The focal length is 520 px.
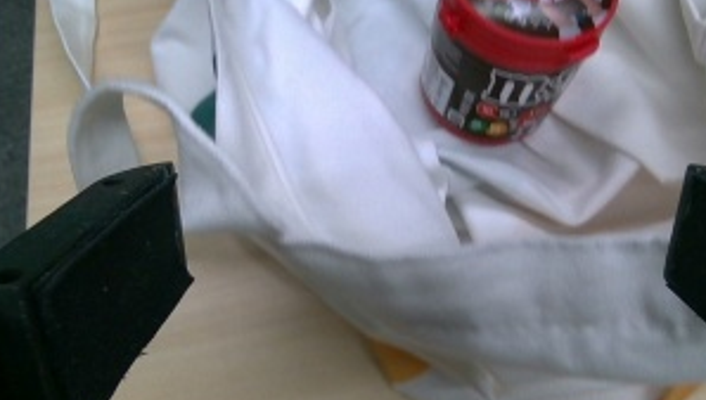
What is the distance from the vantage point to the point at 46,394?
2.54 inches

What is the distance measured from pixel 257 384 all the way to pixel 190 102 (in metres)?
0.138

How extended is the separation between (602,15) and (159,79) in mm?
207

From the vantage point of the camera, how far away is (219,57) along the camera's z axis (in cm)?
18.8

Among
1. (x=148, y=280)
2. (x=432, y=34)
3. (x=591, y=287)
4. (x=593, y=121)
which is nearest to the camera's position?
(x=148, y=280)

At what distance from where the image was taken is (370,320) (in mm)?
140

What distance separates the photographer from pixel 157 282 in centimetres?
8.7

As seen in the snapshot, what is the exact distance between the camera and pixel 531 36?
0.172 meters

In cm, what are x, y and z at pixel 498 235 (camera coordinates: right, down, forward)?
(5.8, 1.4, 20.1)

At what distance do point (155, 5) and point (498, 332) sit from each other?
0.836 ft

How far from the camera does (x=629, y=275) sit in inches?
4.59

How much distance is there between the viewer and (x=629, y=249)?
0.110 m

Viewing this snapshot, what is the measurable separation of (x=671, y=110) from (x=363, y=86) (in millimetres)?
153

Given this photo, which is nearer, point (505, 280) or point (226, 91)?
point (505, 280)

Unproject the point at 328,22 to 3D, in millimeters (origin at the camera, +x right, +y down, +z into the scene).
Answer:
(-12, -88, 252)

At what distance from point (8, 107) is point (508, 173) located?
1.167 metres

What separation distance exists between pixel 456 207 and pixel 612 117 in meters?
0.085

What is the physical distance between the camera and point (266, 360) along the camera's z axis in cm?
21.4

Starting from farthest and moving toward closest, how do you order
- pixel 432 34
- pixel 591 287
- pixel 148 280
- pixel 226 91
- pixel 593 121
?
pixel 593 121 > pixel 432 34 > pixel 226 91 > pixel 591 287 > pixel 148 280

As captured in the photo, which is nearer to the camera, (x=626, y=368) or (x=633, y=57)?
(x=626, y=368)

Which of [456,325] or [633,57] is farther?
[633,57]

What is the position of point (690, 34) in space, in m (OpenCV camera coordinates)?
(0.141, -0.069, 0.201)

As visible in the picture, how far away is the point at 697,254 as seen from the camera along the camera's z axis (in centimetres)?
8.5
